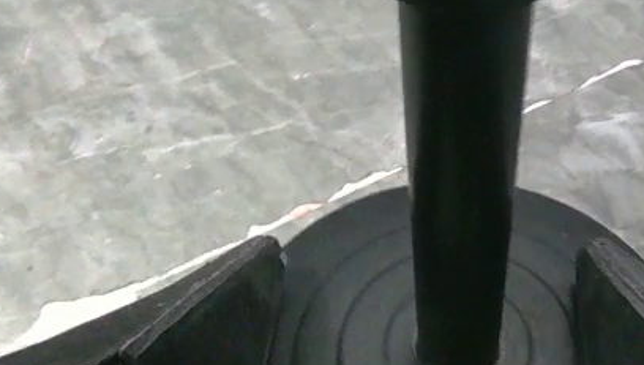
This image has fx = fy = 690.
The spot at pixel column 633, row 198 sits 202 mm from the camera.
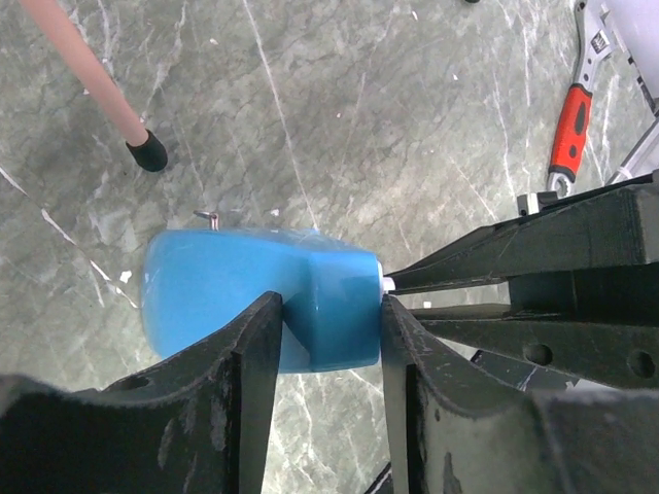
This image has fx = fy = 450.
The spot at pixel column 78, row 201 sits 288 mm from the camera.
